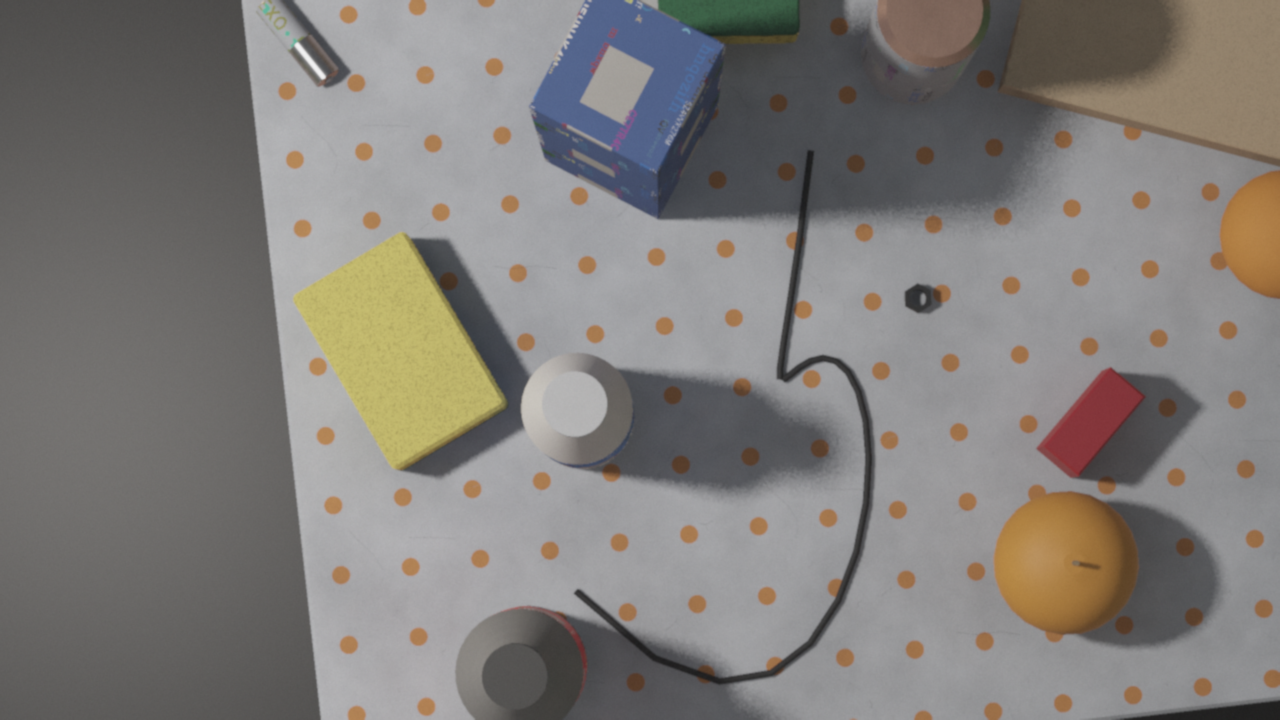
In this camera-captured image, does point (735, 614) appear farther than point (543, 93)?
Yes

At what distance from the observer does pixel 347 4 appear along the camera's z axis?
65.04 inches

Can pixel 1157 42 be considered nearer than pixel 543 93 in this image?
No

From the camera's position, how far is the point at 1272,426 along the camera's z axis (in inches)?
64.40

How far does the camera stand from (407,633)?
5.357 feet

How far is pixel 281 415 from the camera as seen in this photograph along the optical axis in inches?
97.24

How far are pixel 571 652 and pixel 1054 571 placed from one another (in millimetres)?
238

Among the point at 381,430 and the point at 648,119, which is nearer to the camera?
the point at 648,119

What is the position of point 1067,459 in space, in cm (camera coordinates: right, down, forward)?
(21.0, 4.9, 159.9)

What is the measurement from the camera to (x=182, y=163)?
2.482 m

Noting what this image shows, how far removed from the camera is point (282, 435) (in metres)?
2.469

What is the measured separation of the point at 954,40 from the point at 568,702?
35.8cm

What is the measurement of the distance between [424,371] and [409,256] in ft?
0.189

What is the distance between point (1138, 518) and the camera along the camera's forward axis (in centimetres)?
163.4

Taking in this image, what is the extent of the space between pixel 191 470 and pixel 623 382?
99.1cm

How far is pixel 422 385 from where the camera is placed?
1.607 m

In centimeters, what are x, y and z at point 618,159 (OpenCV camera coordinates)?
(-1.0, -9.0, 146.8)
